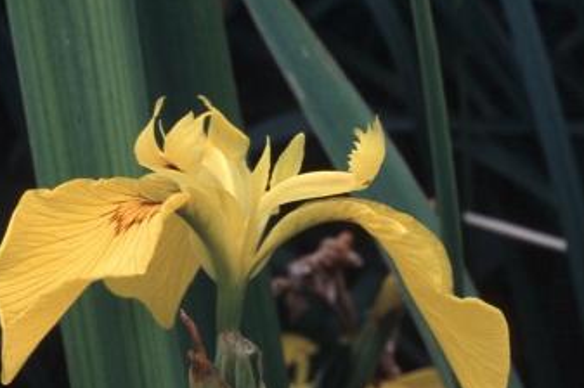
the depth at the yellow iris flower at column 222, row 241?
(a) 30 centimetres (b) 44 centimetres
(b) 44 centimetres

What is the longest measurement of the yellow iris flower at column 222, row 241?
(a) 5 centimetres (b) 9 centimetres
(b) 9 centimetres

